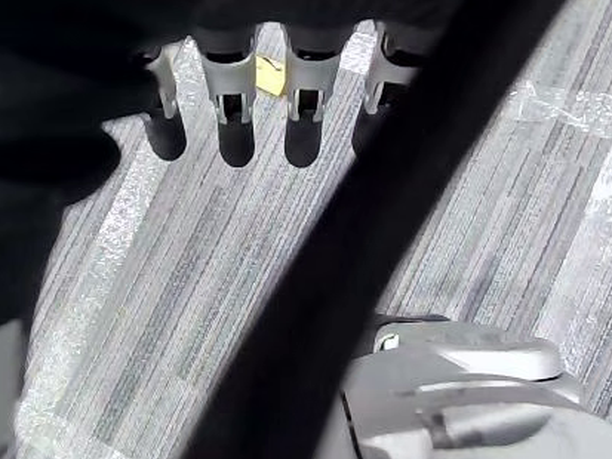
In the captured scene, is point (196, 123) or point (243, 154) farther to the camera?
point (196, 123)

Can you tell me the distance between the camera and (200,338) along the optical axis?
2.004ft

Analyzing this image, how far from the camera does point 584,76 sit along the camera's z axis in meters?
0.617

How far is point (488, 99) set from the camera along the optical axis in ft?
0.237

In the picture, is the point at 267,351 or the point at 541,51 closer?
the point at 267,351

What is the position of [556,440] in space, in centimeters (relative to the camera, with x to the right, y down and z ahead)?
(5.9, 5.0, 11.7)

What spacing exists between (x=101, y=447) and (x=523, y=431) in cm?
64.0

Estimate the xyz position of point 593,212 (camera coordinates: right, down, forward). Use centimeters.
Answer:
(33.9, -2.1, 59.8)

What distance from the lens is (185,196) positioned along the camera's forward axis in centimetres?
64.2

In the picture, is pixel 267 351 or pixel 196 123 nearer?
pixel 267 351

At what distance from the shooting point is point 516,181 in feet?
1.991

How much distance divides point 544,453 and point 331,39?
0.126 m

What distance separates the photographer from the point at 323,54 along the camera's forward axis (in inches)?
6.17

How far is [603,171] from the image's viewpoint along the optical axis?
603 millimetres

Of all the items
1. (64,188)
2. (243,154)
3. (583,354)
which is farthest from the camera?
(583,354)

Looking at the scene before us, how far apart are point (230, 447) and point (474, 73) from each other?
72 mm

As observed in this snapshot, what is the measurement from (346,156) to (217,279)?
0.817 feet

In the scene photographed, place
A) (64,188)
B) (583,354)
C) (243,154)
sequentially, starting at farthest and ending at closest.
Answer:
(583,354), (243,154), (64,188)

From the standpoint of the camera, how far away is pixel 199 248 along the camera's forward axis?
629 mm

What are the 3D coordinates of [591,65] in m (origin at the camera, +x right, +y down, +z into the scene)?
(0.350, -0.204, 0.618)

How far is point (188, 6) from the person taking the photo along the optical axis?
6.0 centimetres

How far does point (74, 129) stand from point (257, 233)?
57.2 cm
